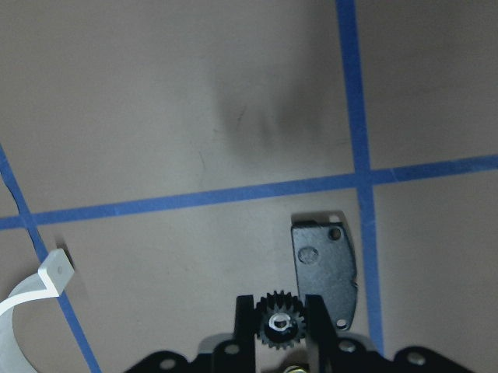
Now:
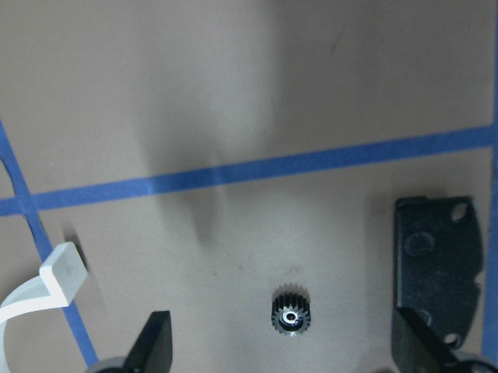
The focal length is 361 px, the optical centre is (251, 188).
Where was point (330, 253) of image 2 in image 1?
[250, 259]
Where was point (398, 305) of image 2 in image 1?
[299, 298]
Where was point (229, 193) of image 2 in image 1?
[174, 215]
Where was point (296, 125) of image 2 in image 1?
[219, 170]
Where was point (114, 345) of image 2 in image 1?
[96, 325]
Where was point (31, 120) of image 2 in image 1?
[30, 162]
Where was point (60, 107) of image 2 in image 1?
[51, 154]
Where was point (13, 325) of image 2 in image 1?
[18, 310]
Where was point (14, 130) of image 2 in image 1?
[18, 169]
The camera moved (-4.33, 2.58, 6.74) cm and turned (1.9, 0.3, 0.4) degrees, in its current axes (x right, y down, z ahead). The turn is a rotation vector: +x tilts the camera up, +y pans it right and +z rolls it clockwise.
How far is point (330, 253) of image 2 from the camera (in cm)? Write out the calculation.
In image 1: (250, 259)
Lens distortion: small
With the camera's turn undone = (250, 259) rotated by (-1.9, -0.3, -0.4) degrees = (249, 272)
Shift in x = 249 - 330 = -81 px
Pixels from centre = 249 - 251 = -2 px
Depth = (focal length * move right - pixels from centre * move ahead) / shift = (361 * (-4.33) - (-2) * 6.74) / (-81) = (-1563.13 - (-13.48)) / (-81) = -1549.65 / (-81) = 19.1 cm
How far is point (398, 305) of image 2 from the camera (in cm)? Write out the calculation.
In image 1: (299, 298)
Lens distortion: small
With the camera's turn undone = (299, 298) rotated by (-1.9, -0.3, -0.4) degrees = (298, 311)
Shift in x = 298 - 398 = -100 px
Pixels from centre = 298 - 251 = 47 px
Depth = (focal length * move right - pixels from centre * move ahead) / shift = (361 * (-4.33) - 47 * 6.74) / (-100) = (-1563.13 - 316.78) / (-100) = -1879.91 / (-100) = 18.8 cm
